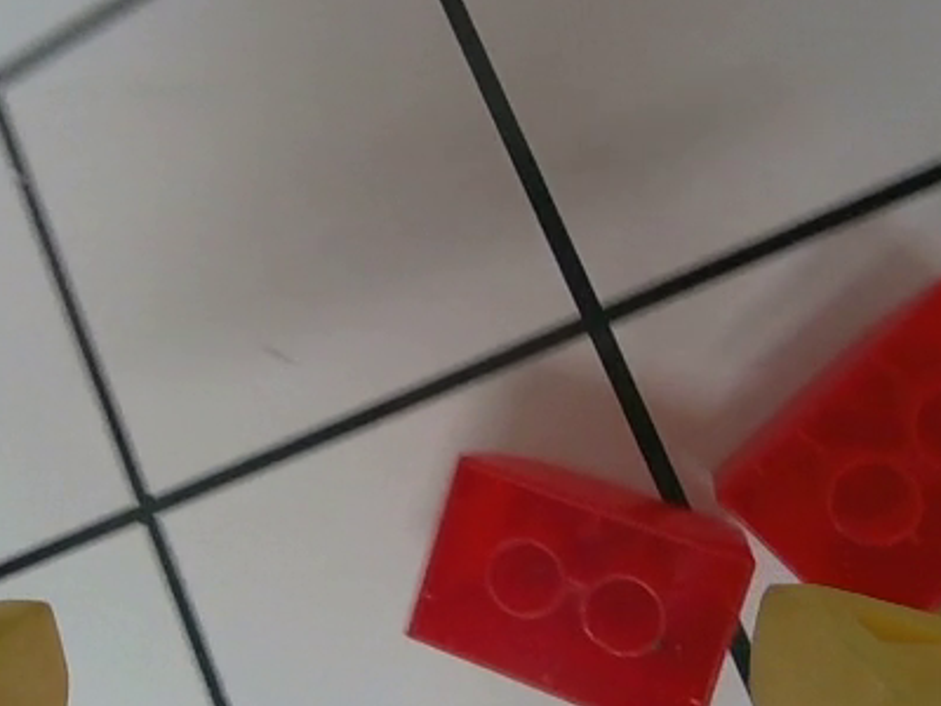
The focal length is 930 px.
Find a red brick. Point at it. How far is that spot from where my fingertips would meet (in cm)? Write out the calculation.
Where the fingertips would meet: pixel (403, 645), depth ≈ 9.3 cm
Red brick: pixel (584, 601), depth ≈ 14.6 cm
Ahead = object depth − fingertip depth = 14.6 − 9.3 = 5.3 cm
Right of the fingertips ≈ 3.0 cm
Down from the fingertips ≈ 1.3 cm
Total distance = √(ahead² + right² + down²) = √(5.3² + 3.0² + 1.3²) = 6.2 cm
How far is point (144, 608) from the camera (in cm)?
19.4
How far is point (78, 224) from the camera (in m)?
0.199
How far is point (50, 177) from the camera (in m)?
0.201
